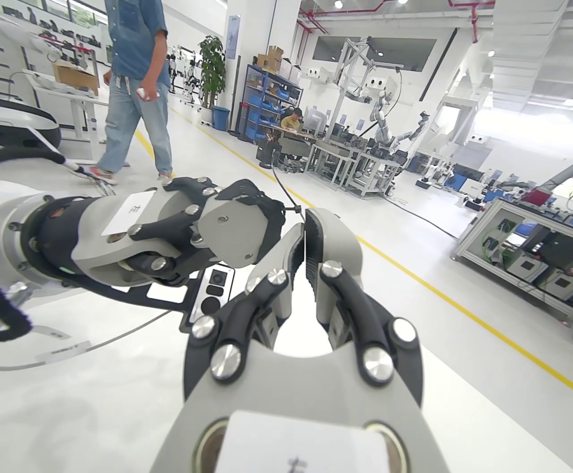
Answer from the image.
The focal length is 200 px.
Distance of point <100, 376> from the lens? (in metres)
0.260 metres
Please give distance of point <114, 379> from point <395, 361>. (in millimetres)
379 millimetres
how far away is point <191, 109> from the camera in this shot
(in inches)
215.9 inches
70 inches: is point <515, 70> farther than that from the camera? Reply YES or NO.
YES
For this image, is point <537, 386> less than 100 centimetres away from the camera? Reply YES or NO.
NO
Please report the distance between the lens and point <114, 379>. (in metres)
0.261 metres
